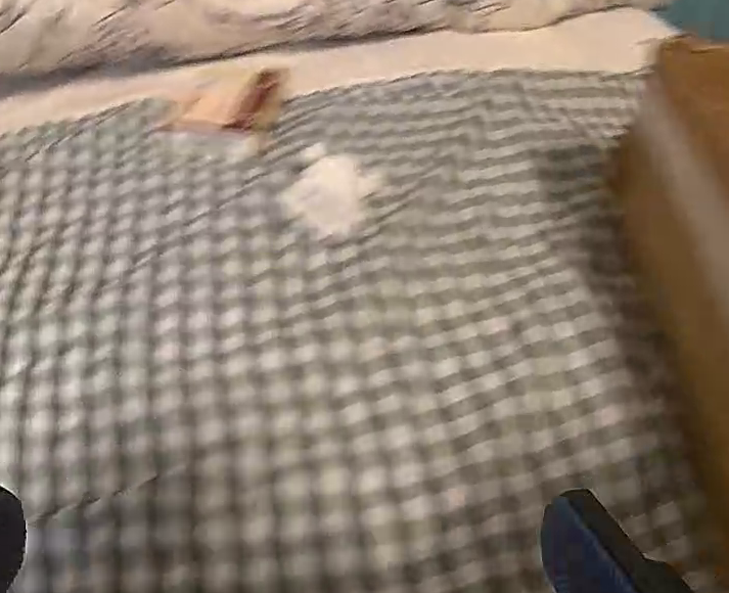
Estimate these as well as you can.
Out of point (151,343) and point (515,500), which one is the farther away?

Point (151,343)

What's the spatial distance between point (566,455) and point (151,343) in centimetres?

Around 22.7 cm

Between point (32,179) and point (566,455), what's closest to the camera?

Point (566,455)

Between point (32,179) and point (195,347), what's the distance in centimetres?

Around 21.5 cm

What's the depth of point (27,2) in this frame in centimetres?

Around 43.9 cm

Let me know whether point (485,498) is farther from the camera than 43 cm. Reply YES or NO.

NO

